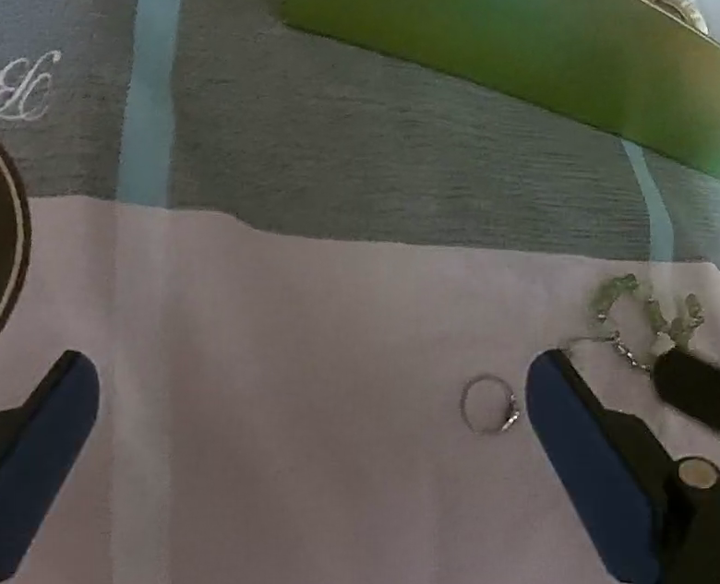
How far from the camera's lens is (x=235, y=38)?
6.65 inches

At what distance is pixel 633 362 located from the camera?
20.5 cm

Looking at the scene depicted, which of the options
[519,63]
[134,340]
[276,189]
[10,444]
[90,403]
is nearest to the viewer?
[10,444]

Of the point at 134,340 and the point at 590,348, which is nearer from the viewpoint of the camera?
the point at 134,340

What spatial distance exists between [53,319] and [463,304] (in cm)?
12.2

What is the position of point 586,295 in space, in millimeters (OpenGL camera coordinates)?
(85, -4, -201)

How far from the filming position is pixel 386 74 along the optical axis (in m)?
0.188

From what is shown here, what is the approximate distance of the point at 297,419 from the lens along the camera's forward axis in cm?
15.4

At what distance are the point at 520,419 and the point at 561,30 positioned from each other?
0.129 meters

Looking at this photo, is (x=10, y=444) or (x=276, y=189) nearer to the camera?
(x=10, y=444)

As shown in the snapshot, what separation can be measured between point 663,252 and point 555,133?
0.073m

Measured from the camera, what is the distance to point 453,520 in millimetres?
165

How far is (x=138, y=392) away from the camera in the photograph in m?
0.139

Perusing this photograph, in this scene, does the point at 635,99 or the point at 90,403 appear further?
the point at 635,99

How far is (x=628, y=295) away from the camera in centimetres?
21.0

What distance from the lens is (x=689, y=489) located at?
2.82 inches

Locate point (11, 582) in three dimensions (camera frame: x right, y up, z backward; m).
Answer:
(-0.088, -0.082, -0.116)

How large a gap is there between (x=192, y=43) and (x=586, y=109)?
155 millimetres

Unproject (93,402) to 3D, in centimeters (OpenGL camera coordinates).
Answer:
(-5.5, -2.5, -11.0)

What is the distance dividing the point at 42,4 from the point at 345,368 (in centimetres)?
15.0

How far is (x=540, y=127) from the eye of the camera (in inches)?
8.29

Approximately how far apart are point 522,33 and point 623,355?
125 millimetres

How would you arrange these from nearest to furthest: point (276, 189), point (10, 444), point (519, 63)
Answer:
1. point (10, 444)
2. point (276, 189)
3. point (519, 63)
